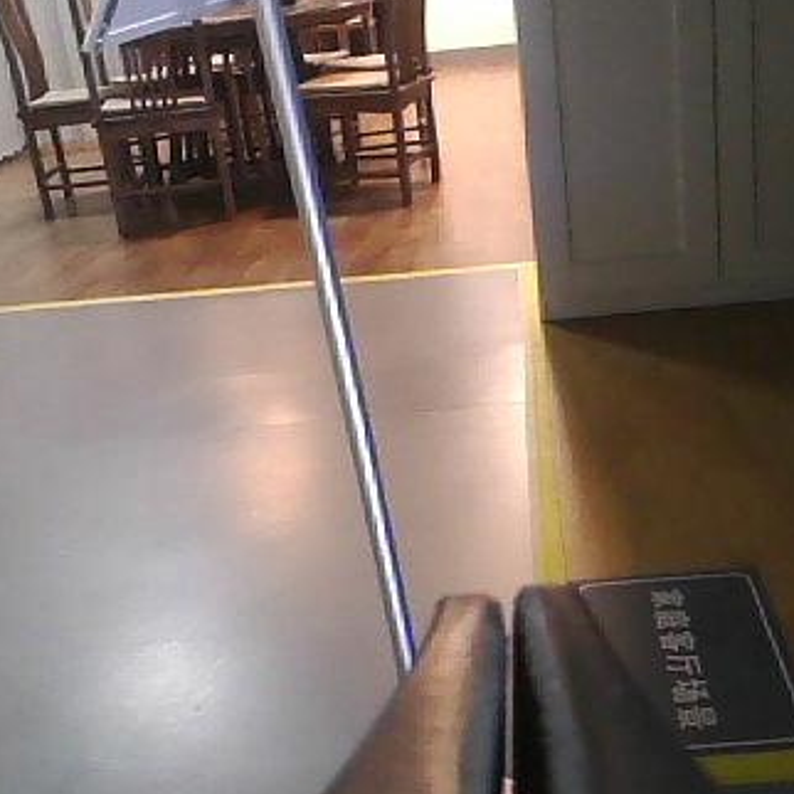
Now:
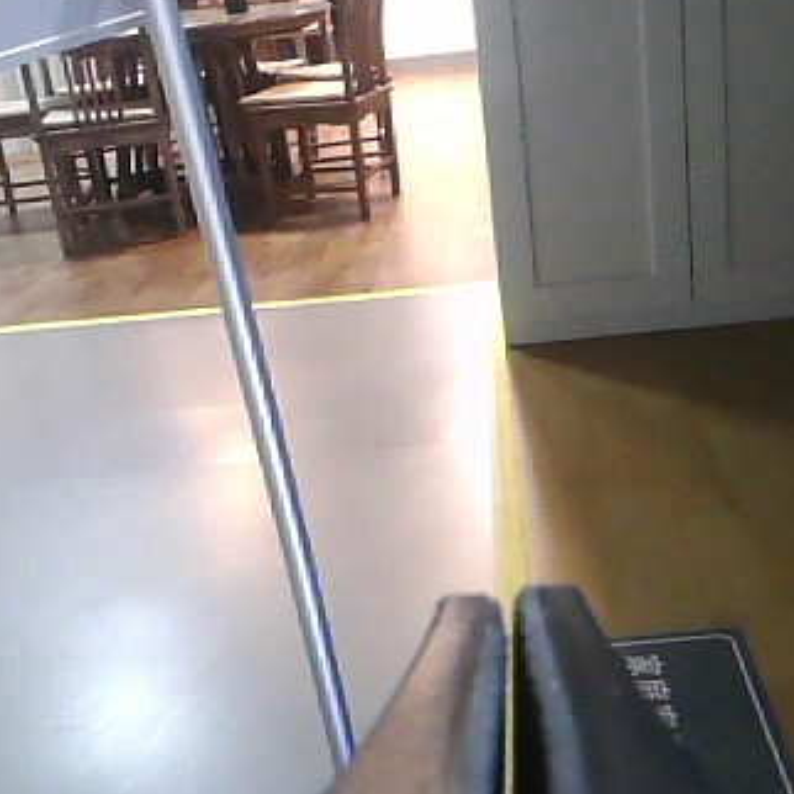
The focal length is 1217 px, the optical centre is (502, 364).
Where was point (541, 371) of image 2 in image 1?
[575, 343]
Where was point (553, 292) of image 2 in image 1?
[588, 270]
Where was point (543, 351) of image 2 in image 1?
[577, 325]
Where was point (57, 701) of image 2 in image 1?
[133, 624]
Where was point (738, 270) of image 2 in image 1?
[764, 249]
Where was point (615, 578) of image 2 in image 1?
[641, 524]
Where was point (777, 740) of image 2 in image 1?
[787, 661]
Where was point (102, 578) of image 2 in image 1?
[168, 521]
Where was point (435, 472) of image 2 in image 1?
[474, 432]
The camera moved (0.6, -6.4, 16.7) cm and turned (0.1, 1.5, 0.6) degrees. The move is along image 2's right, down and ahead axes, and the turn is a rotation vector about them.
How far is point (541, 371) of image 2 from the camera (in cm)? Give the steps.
In image 1: (575, 343)
Lens distortion: small
With the camera's turn undone = (575, 343) rotated by (-0.1, -1.5, -0.6) degrees = (543, 345)
Shift in y = 345 - 371 = -26 px
Pixels from centre = 345 - 364 = -19 px
Depth = (focal length * move down - pixels from centre * move ahead) / shift = (1217 * (-6.4) - (-19) * 16.7) / (-26) = (-7788.8 - (-317.3)) / (-26) = -7471.5 / (-26) = 287.4 cm
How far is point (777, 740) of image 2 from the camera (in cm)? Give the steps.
In image 1: (787, 661)
Lens distortion: small
With the camera's turn undone = (787, 661) rotated by (-0.1, -1.5, -0.6) degrees = (757, 659)
Shift in y = 659 - 740 = -81 px
Pixels from centre = 659 - 364 = 295 px
Depth = (focal length * move down - pixels from centre * move ahead) / shift = (1217 * (-6.4) - 295 * 16.7) / (-81) = (-7788.8 - 4926.5) / (-81) = -12715.3 / (-81) = 157.0 cm
